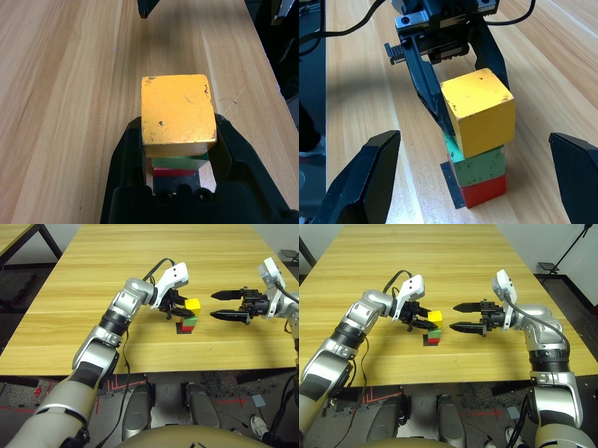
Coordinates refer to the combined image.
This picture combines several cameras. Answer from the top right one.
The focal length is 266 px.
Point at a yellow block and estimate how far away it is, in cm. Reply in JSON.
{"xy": [483, 124], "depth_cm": 17.1}
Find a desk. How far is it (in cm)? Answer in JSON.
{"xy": [544, 81], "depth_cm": 33.0}
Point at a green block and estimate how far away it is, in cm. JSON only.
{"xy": [476, 166], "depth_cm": 19.9}
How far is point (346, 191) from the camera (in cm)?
8.2
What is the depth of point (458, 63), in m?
0.380
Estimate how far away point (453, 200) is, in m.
0.249
